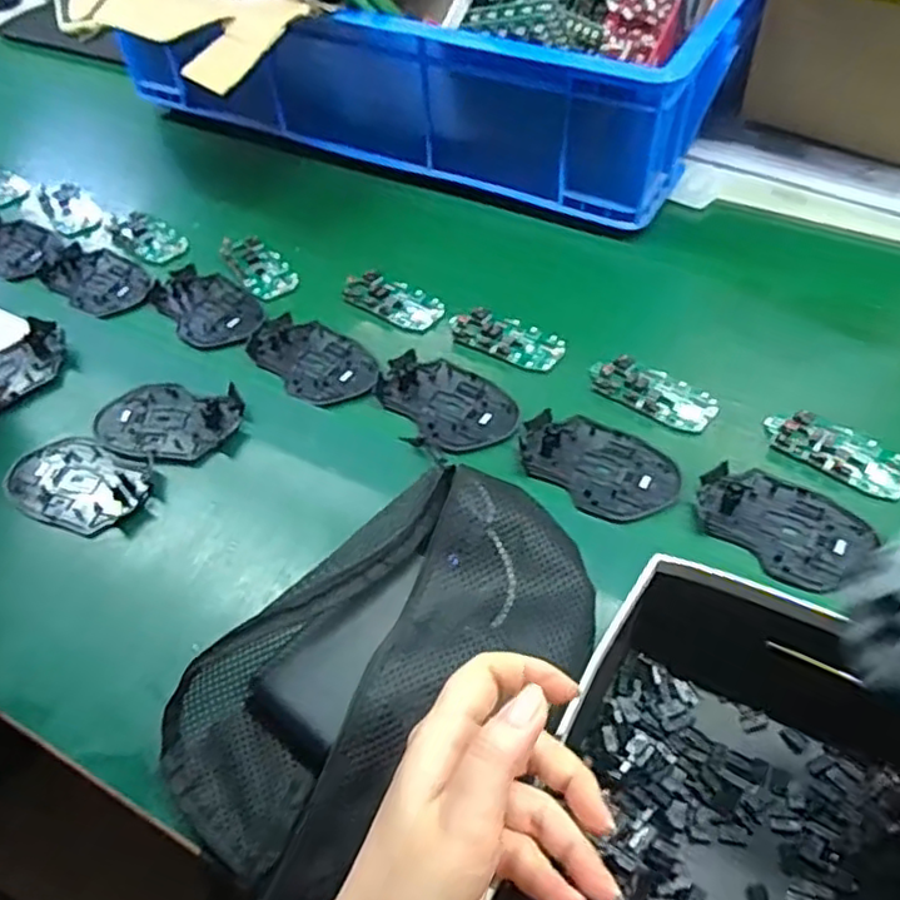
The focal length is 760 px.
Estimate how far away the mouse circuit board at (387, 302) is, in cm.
66.5
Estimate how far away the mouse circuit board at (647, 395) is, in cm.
58.1
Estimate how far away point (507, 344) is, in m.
0.625
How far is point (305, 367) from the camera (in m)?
0.627
